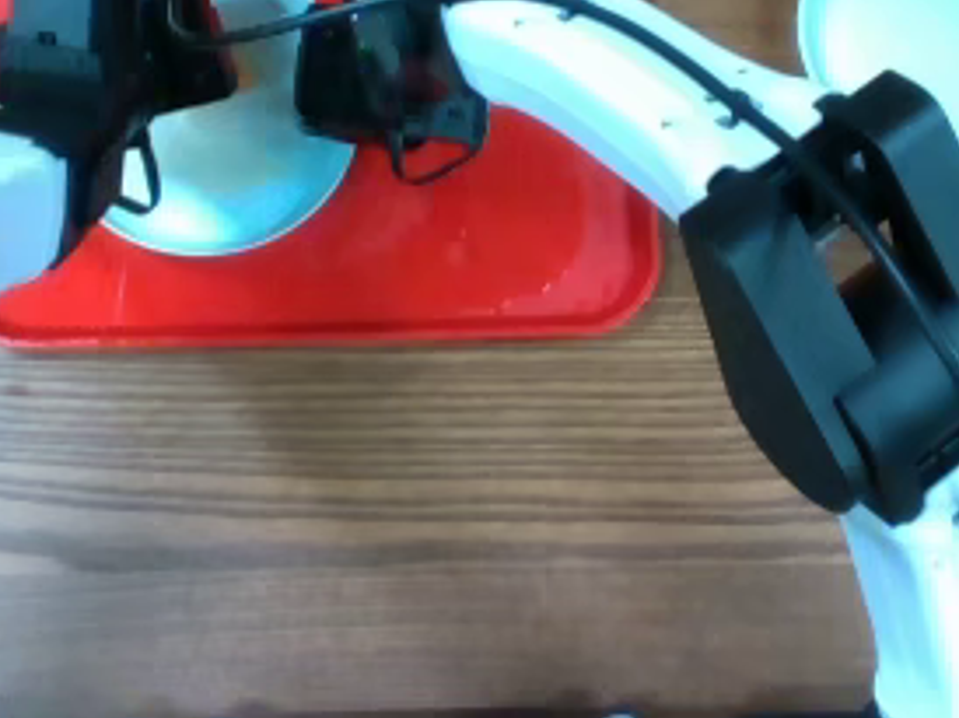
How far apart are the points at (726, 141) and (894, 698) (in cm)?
29.1
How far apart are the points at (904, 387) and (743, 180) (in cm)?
8.7
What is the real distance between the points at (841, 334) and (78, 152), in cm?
32.4
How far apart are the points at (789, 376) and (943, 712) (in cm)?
22.3
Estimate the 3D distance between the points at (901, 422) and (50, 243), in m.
0.338
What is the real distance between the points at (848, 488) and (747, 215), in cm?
10.0
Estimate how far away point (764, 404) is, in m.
0.547
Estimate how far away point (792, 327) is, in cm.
50.7
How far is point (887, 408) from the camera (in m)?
0.521
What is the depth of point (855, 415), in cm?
51.9
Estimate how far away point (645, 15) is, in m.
0.597
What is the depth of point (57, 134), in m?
0.666
